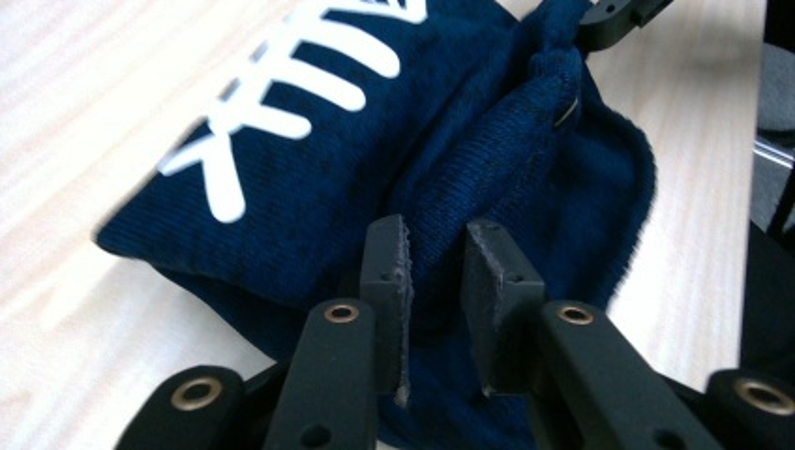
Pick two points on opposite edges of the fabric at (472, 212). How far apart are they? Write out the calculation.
Real span ≈ 15.8 cm
Endpoints: (254, 62), (605, 303)
Span in the image = √((605 - 254)² + (303 - 62)²) = 426 px
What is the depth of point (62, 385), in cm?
14.3
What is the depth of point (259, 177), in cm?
11.1
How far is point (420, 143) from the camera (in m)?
0.130
